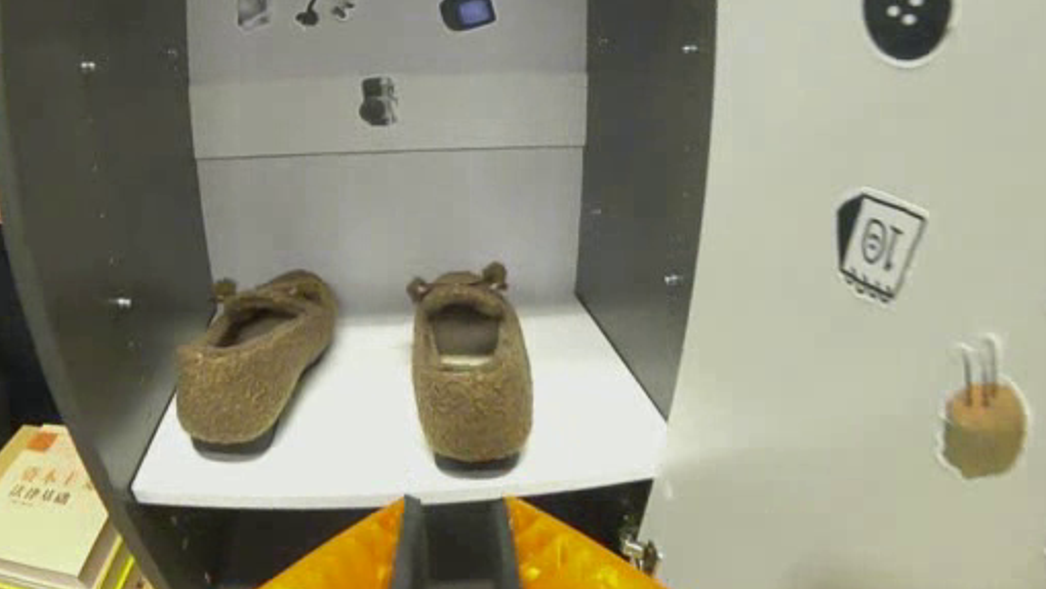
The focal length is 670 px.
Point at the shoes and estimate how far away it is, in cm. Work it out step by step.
Location: (468, 368)
Edge pixels: (413, 380), (530, 360)
Size in the image = sqrt((530 - 413)^2 + (380 - 360)^2) = 119 px
Physical size: about 7.4 cm
Distance from the camera = focal length * physical size / size in the image = 670 * 7.4 / 119 = 41.7 cm
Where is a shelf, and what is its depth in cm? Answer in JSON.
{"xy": [355, 450], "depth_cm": 42.6}
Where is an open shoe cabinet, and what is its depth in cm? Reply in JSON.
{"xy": [87, 140], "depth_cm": 37.3}
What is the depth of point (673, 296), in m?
0.438
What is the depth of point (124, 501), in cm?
37.4
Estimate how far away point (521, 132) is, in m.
0.595
